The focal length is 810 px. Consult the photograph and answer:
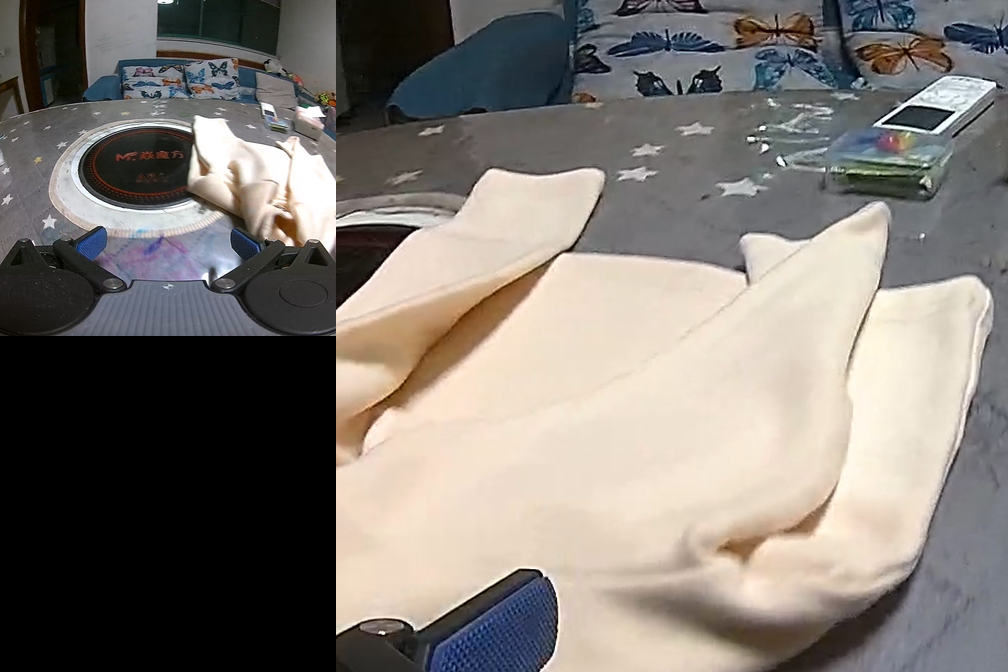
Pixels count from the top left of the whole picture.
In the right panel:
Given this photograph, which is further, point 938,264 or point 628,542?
point 938,264

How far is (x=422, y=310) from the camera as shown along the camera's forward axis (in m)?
0.30

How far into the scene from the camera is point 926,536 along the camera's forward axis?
0.20m

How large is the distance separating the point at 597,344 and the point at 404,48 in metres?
3.68

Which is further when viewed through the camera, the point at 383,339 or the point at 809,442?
the point at 383,339

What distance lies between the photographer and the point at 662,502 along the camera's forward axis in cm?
20.5

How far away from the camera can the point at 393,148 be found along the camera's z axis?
0.62m

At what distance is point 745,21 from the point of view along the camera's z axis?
1847 mm

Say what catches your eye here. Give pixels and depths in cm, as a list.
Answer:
- cream garment (598,423): 25.1 cm

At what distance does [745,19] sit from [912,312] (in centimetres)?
172.4

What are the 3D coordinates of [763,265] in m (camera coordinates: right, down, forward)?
(0.038, -0.030, 0.340)

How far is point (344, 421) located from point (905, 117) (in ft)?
1.35

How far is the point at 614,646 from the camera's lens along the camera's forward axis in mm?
180

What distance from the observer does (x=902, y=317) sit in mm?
297

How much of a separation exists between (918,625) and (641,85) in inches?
67.07

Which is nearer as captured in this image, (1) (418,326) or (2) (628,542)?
(2) (628,542)

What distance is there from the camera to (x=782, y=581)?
0.594 feet

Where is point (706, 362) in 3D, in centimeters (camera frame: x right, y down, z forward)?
(1.2, 0.9, 27.9)
